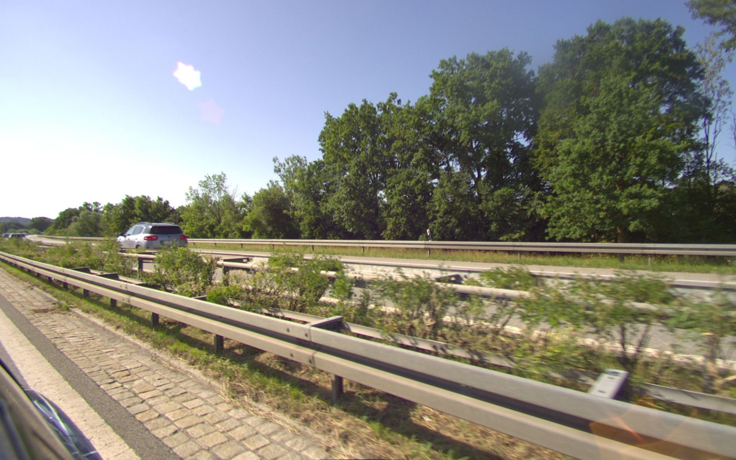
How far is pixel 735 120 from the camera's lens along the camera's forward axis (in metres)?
34.4

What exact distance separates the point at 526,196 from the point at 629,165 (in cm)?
1828

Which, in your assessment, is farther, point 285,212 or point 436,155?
point 285,212

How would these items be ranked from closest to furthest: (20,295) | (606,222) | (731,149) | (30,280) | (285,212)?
(20,295), (30,280), (606,222), (731,149), (285,212)

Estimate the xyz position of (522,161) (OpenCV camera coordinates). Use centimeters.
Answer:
(1540, -624, 3673)

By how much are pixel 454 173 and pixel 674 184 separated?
1829 cm

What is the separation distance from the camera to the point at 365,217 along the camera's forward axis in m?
40.3

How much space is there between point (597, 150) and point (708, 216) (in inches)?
577

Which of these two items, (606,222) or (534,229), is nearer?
(606,222)

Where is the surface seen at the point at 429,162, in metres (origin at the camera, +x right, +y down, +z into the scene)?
(6.91, -6.60, 39.44)

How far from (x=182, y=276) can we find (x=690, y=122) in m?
34.1

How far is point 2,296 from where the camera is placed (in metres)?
9.43

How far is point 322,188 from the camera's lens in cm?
5699

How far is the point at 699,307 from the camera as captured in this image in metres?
2.11

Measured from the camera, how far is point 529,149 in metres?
35.3

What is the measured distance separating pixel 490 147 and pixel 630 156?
1690cm

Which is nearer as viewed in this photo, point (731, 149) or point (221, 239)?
point (221, 239)

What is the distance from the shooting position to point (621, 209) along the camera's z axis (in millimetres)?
21130

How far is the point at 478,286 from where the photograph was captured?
10.2ft

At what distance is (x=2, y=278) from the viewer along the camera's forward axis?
13.2m

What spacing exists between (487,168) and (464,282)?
1533 inches

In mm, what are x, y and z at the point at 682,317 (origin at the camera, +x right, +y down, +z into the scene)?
(1896, 509, 2262)

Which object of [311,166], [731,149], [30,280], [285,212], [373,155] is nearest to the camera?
[30,280]
